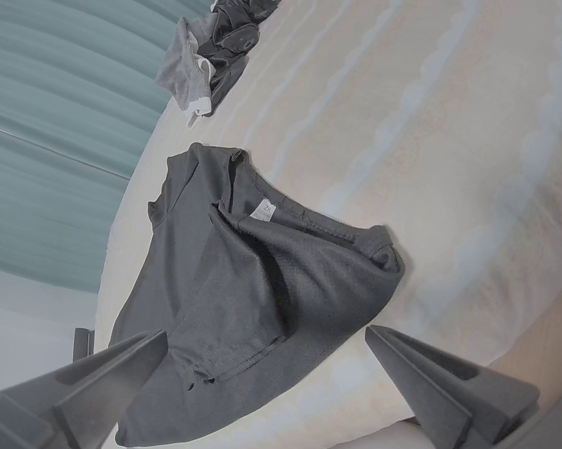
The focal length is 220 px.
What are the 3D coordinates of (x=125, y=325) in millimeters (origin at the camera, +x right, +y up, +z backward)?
(-337, -226, -379)

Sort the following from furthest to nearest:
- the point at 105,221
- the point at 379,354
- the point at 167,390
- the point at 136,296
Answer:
the point at 105,221, the point at 136,296, the point at 167,390, the point at 379,354

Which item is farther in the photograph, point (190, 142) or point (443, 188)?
point (190, 142)

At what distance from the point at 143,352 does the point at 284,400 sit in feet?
0.312

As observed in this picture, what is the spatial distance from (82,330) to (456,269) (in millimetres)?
2805

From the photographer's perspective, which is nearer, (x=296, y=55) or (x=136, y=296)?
(x=296, y=55)

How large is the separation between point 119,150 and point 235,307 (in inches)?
69.99

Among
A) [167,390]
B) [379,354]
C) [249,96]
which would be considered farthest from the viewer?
[249,96]

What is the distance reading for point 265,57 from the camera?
0.281 m

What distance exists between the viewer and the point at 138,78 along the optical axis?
110.8cm

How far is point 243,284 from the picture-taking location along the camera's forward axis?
0.533ft

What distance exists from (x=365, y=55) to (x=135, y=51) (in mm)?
1646

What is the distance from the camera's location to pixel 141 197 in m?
0.660

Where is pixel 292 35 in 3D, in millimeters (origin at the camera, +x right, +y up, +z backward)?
(23, 265, -248)

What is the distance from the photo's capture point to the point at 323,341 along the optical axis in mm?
111

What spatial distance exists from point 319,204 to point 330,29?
8.35 inches

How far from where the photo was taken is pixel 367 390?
9.1 centimetres

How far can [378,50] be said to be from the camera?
0.461ft

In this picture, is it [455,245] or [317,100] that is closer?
[455,245]

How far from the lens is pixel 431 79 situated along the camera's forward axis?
10.7cm

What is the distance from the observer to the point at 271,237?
14.5 cm

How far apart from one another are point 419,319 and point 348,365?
0.043 meters

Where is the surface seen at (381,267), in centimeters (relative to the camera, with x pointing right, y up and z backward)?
(5.0, -2.1, -10.2)
